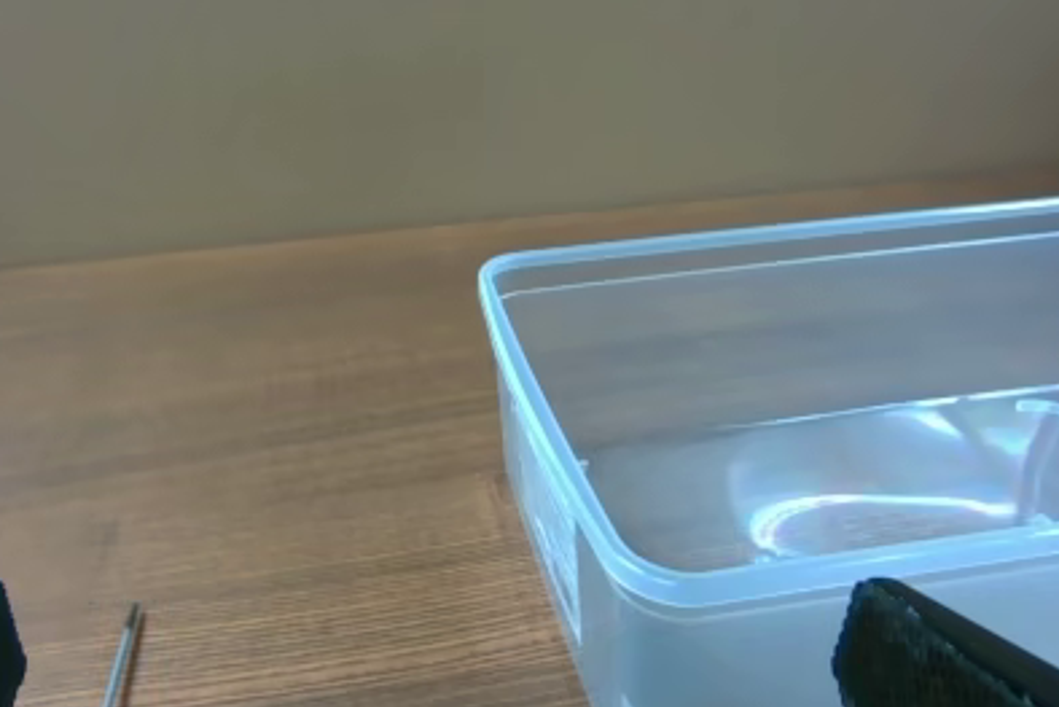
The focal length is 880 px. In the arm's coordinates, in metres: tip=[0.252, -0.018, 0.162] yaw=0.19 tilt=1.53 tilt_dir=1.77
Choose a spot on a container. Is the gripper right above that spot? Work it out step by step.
Container: at (955, 399)
Spot straight below the gripper: below the picture
Offset right in the picture ≈ 0.235 m
Offset up in the picture ≈ 0.266 m
Picture right, in the arm's axes = (cos(yaw), sin(yaw)) = (cos(0.19), sin(0.19)) = (0.982, 0.189)
Picture up, in the arm's axes = (-sin(yaw), cos(yaw)) = (-0.189, 0.982)
Move = offset right × picture right + offset up × picture up = 0.235 × (0.982, 0.189) + 0.266 × (-0.189, 0.982) = (0.180, 0.306) m
New position = tip + move = (0.252, -0.018) + (0.180, 0.306) = (0.432, 0.288) m
Distance to move = √(0.180² + 0.306²) = 0.355 m
Lined up (within 0.02 m)? 0.355 ≥ 0.02, so no
